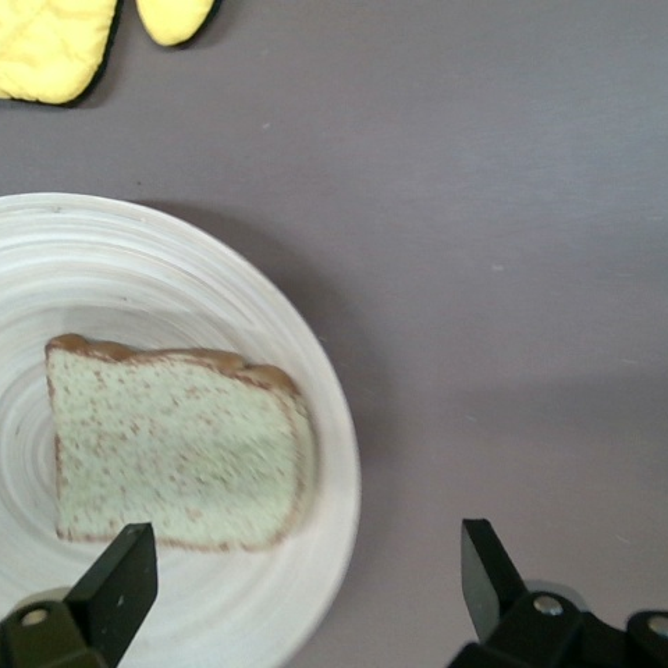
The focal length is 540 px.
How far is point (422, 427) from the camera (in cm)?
31.9
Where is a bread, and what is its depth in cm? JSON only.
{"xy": [173, 447], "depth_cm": 28.1}
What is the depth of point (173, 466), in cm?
28.3
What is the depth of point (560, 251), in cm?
29.8
